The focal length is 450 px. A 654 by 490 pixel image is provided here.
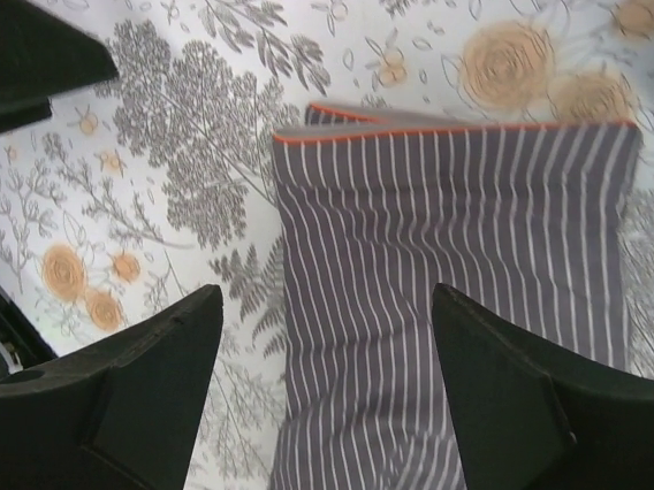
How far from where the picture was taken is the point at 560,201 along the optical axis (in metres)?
0.178

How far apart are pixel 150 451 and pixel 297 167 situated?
136 millimetres

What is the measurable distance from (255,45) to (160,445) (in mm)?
206

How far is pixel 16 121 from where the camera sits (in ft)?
0.703

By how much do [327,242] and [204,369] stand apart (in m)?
0.123

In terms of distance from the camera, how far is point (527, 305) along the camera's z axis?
0.202 m

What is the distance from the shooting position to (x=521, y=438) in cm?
8.1

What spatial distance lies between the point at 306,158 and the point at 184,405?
12.0cm

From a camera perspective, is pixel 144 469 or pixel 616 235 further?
pixel 616 235

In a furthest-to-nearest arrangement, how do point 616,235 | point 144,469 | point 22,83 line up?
point 616,235 > point 22,83 > point 144,469

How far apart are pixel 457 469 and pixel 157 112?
0.259 m

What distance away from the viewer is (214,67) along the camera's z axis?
0.816 ft

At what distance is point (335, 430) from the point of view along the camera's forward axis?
23.4 cm

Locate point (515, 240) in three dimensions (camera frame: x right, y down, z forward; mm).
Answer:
(79, -2, 189)

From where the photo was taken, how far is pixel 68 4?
273 mm

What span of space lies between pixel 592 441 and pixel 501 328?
4.5 centimetres

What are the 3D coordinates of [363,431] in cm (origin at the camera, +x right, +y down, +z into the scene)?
(1.8, 9.4, 22.8)

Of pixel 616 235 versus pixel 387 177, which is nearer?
pixel 616 235

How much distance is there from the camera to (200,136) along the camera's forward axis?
25.9 centimetres

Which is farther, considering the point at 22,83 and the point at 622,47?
the point at 622,47

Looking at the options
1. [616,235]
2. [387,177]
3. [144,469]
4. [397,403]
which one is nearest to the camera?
[144,469]

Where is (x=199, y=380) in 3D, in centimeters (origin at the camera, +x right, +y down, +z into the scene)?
(-3.5, 3.7, 12.5)

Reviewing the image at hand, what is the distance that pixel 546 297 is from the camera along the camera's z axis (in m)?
0.198
